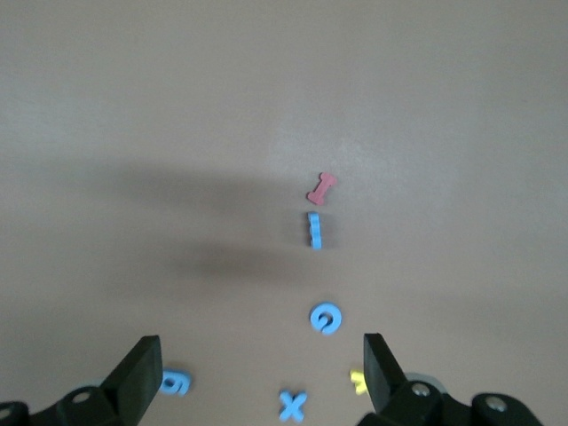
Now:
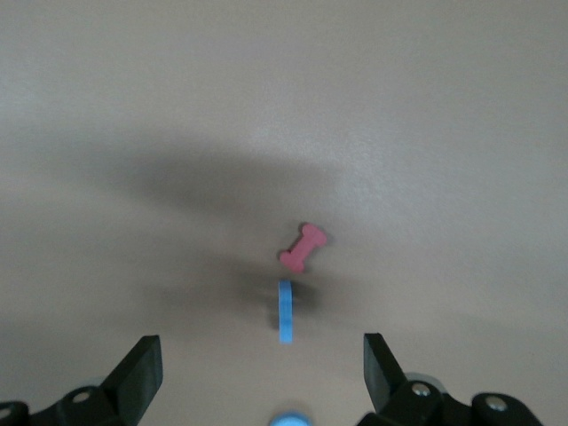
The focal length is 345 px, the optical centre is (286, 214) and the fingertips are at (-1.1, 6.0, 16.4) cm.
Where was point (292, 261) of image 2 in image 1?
[316, 196]
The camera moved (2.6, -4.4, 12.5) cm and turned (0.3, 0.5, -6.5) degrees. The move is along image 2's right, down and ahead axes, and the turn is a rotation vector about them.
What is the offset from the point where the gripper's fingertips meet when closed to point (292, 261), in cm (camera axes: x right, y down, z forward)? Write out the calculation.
Match in image 1: (316, 196)
Lens distortion: small
Without the rotation = (316, 196) rotated by (-0.3, -0.5, 6.5) degrees = (315, 201)
Disparity in y = 201 - 261 = -60 px
Pixels from centre = 201 - 214 = -13 px
Depth = (focal length * move down - pixels from centre * move ahead) / disparity = (345 * (-4.4) - (-13) * 12.5) / (-60) = (-1518 - (-162.5)) / (-60) = -1355.5 / (-60) = 22.6 cm
Right of the camera = (x - centre x) * depth / focal length = (292 - 286) * 22.6 / 345 = 0.4 cm
Down from the camera = (y - centre y) * depth / focal length = (261 - 214) * 22.6 / 345 = 3.1 cm
Offset = (right, down, depth) - fingertips = (0.4, 3.1, 22.6) - (-1.1, 6.0, 16.4) = (1.5, -2.9, 6.2) cm
Is that point where the fingertips would close? no
